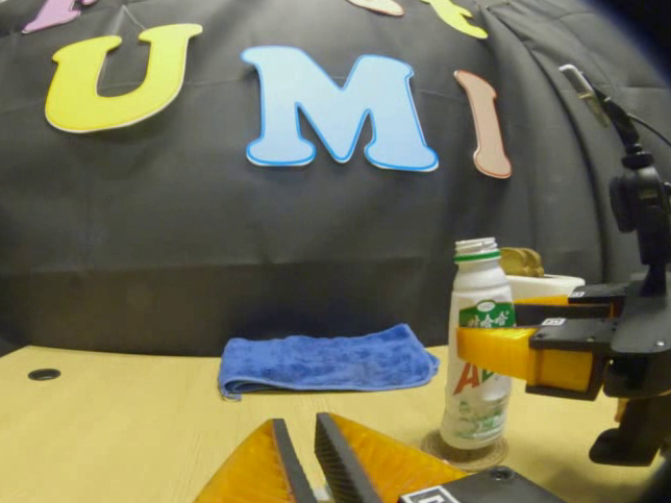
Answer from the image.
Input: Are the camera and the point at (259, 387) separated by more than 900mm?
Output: No.
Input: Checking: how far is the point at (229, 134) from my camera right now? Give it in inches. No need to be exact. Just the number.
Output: 23
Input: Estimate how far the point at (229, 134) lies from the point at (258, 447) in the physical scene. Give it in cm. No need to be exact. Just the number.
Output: 61
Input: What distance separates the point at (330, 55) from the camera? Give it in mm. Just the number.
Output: 649
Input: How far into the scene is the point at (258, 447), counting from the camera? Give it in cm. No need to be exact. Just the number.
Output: 11
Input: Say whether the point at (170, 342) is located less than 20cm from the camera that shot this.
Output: No.
